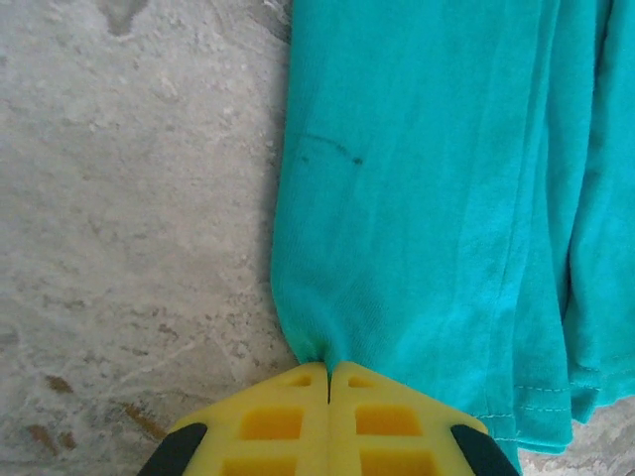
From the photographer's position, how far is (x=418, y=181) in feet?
0.33

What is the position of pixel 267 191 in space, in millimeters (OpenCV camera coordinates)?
(-12, -10, 84)

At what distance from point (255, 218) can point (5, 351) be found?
0.159 ft

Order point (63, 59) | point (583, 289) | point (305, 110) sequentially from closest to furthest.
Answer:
1. point (63, 59)
2. point (305, 110)
3. point (583, 289)

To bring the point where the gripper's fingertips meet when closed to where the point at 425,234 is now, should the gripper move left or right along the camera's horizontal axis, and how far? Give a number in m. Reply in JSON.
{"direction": "right", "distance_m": 0.026}

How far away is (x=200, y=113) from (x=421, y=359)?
0.277 feet

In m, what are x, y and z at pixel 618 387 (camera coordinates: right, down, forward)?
(0.131, 0.066, 0.171)

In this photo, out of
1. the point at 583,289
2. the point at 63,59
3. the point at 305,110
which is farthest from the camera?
the point at 583,289

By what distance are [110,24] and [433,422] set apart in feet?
0.28

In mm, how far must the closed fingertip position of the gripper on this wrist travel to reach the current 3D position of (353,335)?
13

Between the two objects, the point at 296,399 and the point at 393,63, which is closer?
the point at 296,399

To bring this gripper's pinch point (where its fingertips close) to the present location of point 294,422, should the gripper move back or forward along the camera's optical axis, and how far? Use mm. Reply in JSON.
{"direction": "back", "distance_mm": 22}

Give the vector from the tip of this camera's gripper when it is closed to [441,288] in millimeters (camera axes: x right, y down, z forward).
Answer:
(32, -21, 16)

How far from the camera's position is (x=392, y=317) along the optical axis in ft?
0.33

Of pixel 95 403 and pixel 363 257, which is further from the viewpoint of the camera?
pixel 363 257

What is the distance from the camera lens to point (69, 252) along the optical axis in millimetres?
66

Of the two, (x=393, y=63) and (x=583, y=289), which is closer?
(x=393, y=63)

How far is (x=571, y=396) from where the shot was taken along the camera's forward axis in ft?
0.51

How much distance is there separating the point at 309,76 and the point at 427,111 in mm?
34

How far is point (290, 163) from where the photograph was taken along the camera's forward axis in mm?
84

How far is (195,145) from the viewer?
0.07 m

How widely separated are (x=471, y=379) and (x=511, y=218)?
0.167 ft

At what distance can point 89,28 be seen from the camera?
0.06 meters

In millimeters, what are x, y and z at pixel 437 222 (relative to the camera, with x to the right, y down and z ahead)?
(31, -4, 106)

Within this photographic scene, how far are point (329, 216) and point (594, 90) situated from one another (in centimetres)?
12.1

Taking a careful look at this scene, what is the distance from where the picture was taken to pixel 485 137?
110 millimetres

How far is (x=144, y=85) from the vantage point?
0.07 meters
